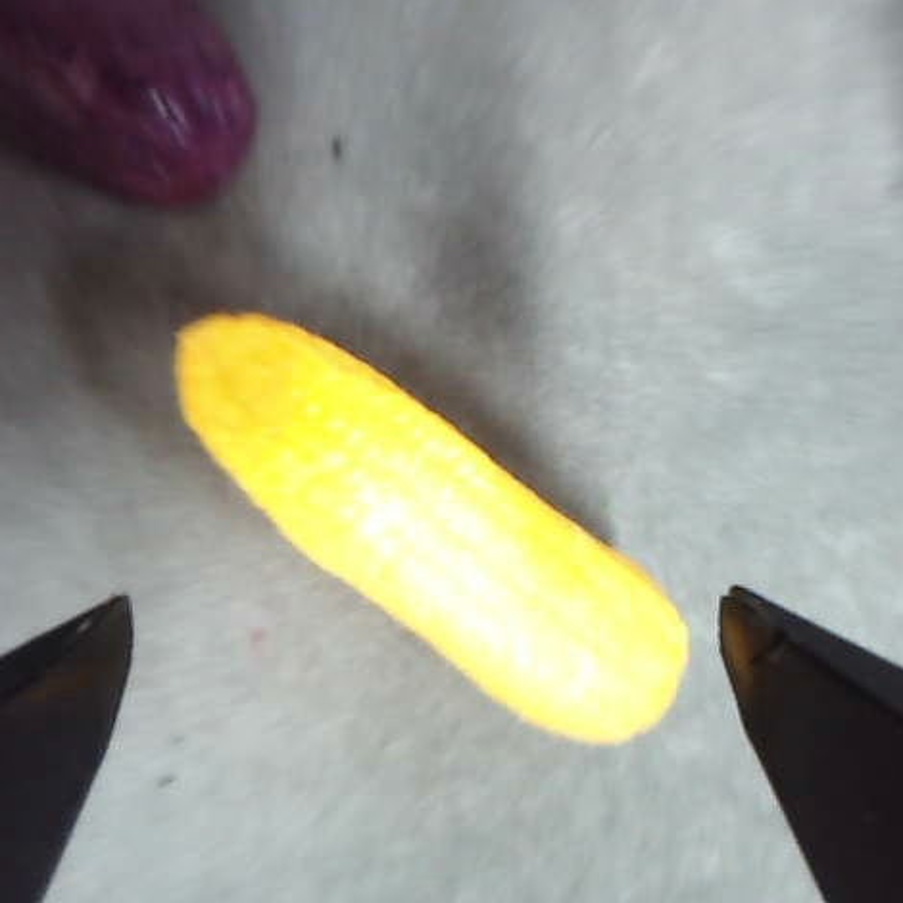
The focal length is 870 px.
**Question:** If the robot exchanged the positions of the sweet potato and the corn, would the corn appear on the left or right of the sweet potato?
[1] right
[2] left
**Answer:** 2

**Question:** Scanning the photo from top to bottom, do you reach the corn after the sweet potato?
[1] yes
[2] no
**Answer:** 1

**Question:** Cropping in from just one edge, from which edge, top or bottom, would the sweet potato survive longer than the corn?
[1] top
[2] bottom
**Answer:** 2

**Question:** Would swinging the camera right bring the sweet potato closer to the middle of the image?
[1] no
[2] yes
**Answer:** 1

